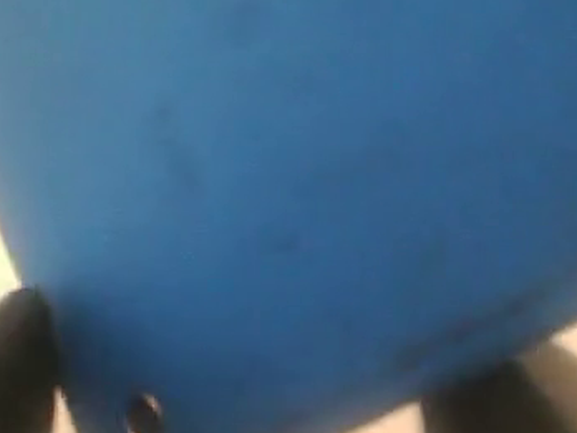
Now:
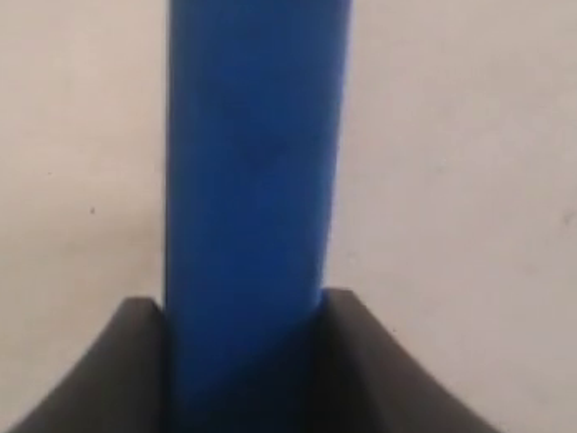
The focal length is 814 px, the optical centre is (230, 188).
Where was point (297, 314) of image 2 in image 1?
moved
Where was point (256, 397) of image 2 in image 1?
on the gripper
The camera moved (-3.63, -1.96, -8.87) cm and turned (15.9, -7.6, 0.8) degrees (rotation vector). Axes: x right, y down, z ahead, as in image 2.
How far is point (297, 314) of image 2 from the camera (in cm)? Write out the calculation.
Match in image 1: it moved, so can't triangulate
Depth by eye ~ 10.8 cm
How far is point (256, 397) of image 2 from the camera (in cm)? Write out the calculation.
Match in image 1: it moves with the camera, so can't triangulate
Depth by eye ~ 8.8 cm
